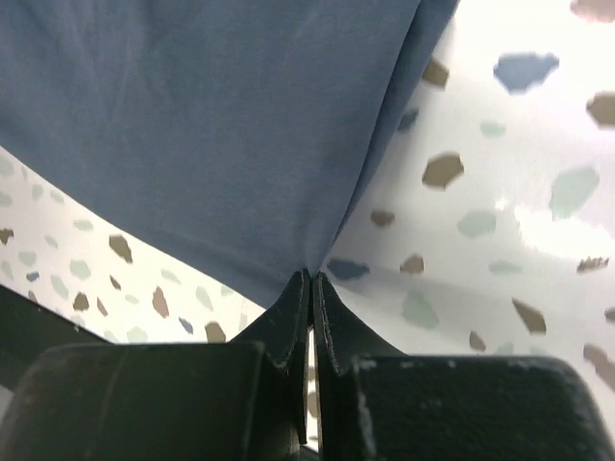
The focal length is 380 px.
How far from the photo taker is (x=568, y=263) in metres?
0.14

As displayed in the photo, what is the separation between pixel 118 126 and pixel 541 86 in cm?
18.5

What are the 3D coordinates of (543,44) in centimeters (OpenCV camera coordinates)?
(7.4, -6.2, 12.1)

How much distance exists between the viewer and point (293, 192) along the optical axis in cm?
16.2

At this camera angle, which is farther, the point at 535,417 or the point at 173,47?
the point at 173,47

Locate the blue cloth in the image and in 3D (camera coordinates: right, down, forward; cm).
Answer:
(211, 126), at (-4.6, -4.9, 16.8)

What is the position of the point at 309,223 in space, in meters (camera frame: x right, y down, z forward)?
(-0.002, -0.006, 0.164)

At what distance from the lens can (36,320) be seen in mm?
282

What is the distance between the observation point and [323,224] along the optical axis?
0.530 ft

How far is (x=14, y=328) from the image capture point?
29.7 centimetres

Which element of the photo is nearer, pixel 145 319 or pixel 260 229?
pixel 260 229

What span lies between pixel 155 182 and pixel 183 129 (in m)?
0.03

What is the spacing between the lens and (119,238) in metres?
0.22

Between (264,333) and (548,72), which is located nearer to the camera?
(264,333)

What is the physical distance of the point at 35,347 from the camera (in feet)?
0.97

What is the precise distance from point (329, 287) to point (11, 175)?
238 mm

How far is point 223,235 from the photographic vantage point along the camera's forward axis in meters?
0.18

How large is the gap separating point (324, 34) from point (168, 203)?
11.2 centimetres
